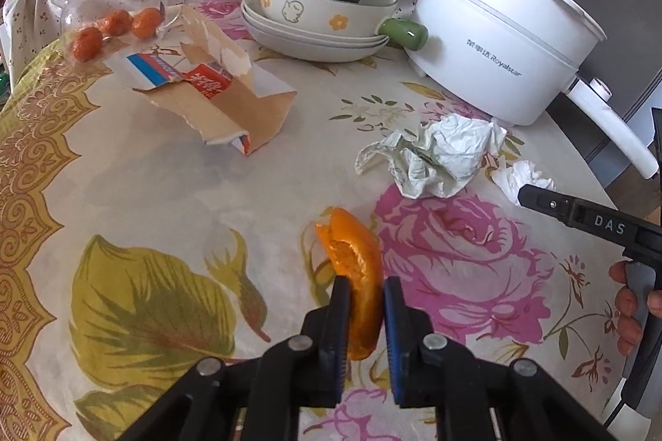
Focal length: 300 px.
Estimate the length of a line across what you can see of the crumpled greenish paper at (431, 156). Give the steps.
Actual size ≈ 5.2 cm
Endpoints: (423, 126), (444, 198)
Size in the image = sqrt((444 - 423)^2 + (198 - 126)^2) = 75 px
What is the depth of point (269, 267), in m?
0.15
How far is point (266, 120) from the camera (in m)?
0.19
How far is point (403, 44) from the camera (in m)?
0.26
